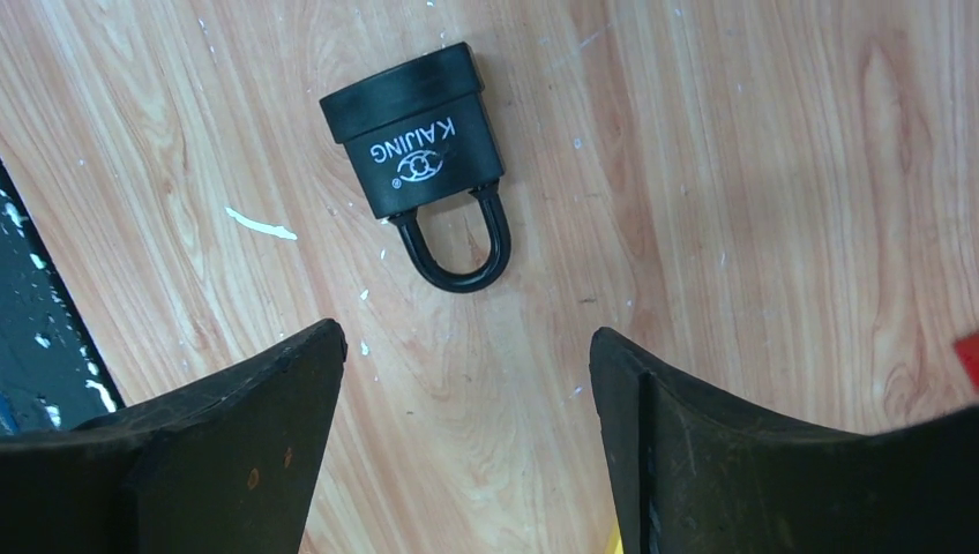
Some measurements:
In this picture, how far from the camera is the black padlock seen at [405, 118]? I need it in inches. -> 6.8 in.
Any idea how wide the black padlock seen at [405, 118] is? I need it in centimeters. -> 5.1 cm.
